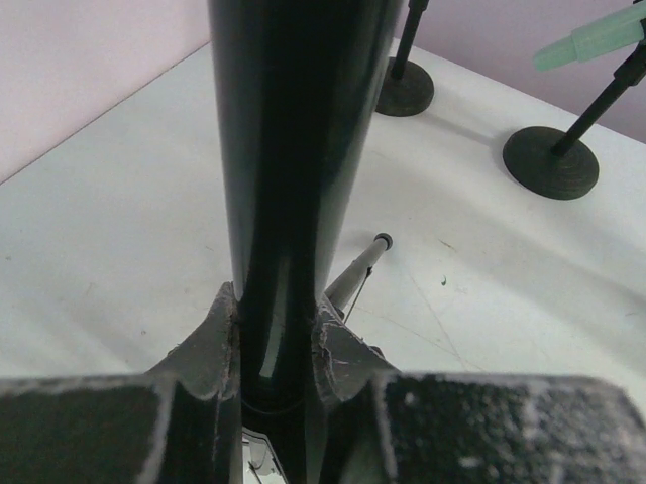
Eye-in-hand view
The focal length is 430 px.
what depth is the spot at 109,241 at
Roughly 0.421 metres from the viewpoint.
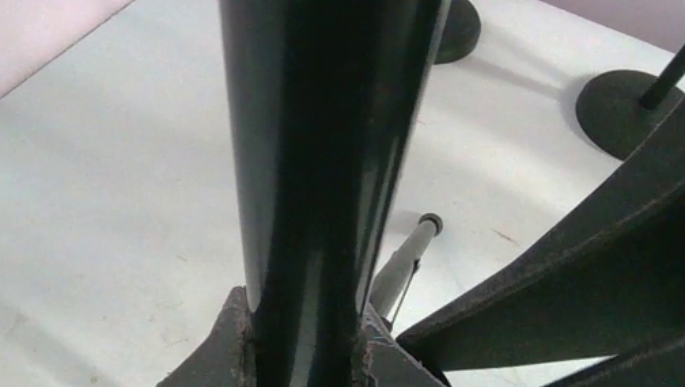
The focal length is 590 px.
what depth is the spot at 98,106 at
Roughly 0.507 metres from the viewpoint.
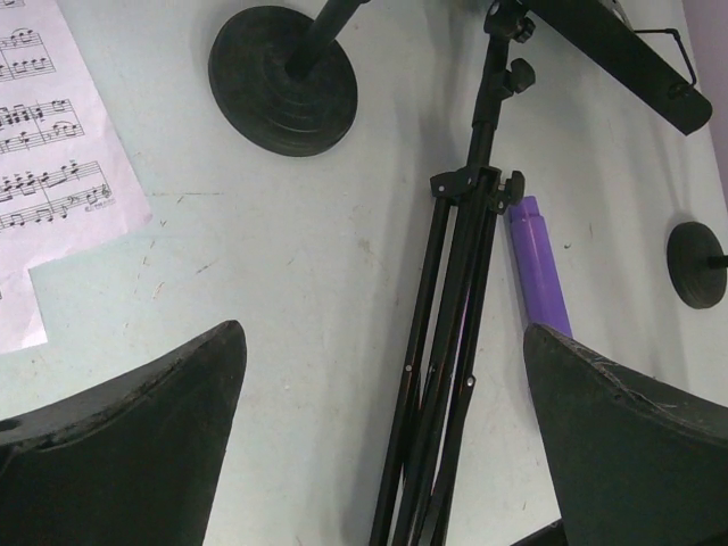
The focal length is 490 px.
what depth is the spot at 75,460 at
Roughly 0.071 metres from the viewpoint.
